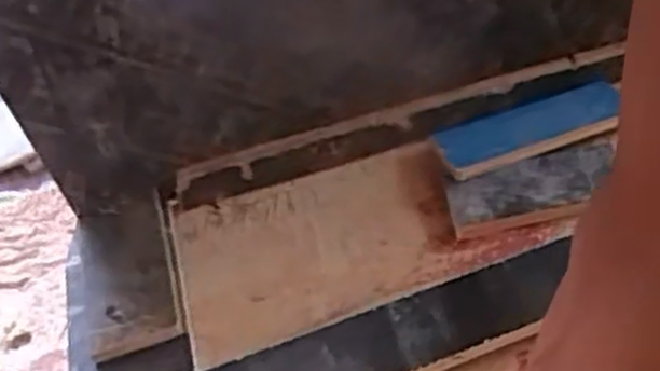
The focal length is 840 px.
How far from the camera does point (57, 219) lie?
0.782m

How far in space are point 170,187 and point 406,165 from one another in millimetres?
199

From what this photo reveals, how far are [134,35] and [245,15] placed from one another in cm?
7.8

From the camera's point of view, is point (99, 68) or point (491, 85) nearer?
point (99, 68)

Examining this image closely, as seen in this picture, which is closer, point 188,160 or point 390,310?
point 390,310

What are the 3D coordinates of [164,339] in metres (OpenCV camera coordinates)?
(-0.115, 0.110, 0.638)

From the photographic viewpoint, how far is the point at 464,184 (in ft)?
2.258

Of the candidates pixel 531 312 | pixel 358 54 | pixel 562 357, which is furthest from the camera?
pixel 358 54

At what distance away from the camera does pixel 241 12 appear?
0.643 meters

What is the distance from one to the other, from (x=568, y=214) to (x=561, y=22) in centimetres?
19.2

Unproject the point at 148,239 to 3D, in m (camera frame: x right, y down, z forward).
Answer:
(-0.136, 0.042, 0.693)

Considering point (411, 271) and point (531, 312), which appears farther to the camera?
point (411, 271)

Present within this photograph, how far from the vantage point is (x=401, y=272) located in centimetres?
65.8

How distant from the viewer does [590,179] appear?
0.669 metres

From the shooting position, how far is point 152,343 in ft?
2.090

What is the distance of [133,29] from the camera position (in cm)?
63.9

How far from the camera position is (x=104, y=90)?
0.676m

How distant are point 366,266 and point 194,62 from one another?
201mm

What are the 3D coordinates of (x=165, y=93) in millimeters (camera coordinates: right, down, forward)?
(-122, -71, 686)

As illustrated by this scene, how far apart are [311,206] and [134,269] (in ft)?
0.487

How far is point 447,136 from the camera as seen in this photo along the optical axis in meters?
0.748

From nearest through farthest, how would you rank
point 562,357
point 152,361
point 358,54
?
point 562,357 < point 152,361 < point 358,54

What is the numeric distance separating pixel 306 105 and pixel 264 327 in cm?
19.0
